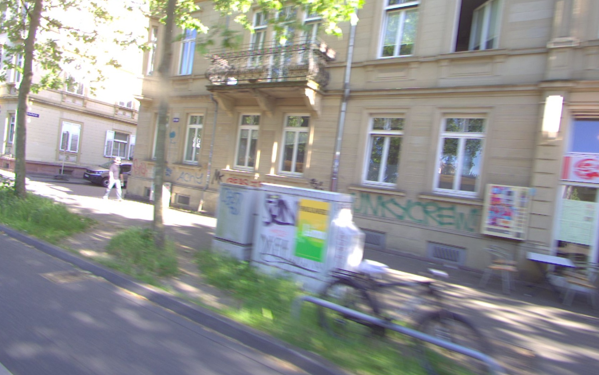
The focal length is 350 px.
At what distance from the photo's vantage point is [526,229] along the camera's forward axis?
7311mm

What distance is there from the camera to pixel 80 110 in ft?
82.2

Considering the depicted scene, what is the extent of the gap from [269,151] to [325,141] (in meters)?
2.11

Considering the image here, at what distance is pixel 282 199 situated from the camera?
542 centimetres

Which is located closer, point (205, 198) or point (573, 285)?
point (573, 285)

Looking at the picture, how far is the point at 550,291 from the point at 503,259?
1049mm

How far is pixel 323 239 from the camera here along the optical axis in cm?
499

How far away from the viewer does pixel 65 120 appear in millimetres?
24563

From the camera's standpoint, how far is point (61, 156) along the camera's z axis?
2465 cm

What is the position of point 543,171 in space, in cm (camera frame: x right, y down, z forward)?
(518, -33, 722)

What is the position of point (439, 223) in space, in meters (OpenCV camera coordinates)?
(3.48, 0.86, 8.54)

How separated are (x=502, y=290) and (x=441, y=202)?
2.47 metres

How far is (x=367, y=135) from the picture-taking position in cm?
991

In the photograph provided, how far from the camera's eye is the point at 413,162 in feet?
29.5

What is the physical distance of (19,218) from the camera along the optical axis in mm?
7507

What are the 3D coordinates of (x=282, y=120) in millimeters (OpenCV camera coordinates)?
(-548, -2059, 11414)

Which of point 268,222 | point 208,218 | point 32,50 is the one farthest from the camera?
point 208,218

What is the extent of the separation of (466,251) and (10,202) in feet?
36.9

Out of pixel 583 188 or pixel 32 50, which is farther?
pixel 32 50

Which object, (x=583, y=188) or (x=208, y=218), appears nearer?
(x=583, y=188)

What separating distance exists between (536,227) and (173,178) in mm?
12498

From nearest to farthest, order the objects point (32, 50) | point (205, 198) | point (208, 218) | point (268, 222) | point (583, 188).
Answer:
point (268, 222)
point (583, 188)
point (32, 50)
point (208, 218)
point (205, 198)

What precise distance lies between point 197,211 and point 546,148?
11088 millimetres
